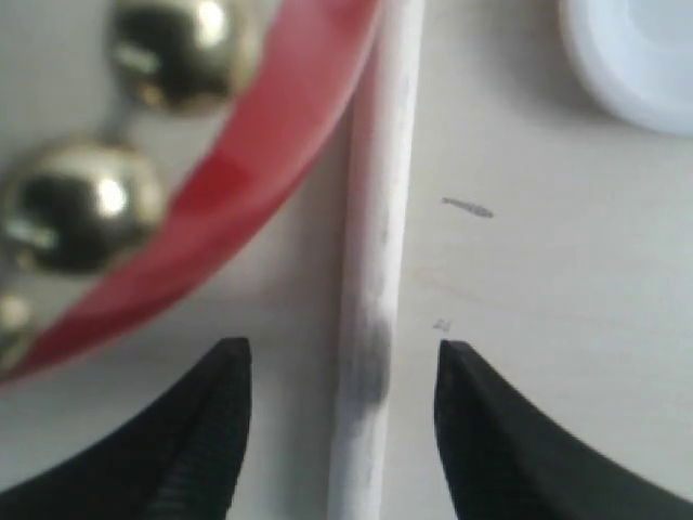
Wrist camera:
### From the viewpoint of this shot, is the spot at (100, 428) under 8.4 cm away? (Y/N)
N.

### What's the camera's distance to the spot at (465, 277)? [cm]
13.7 cm.

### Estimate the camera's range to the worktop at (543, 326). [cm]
14.1 cm.

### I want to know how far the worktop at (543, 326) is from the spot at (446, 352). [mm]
44 mm.

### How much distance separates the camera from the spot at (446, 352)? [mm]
110 mm.

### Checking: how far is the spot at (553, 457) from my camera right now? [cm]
7.4 cm.

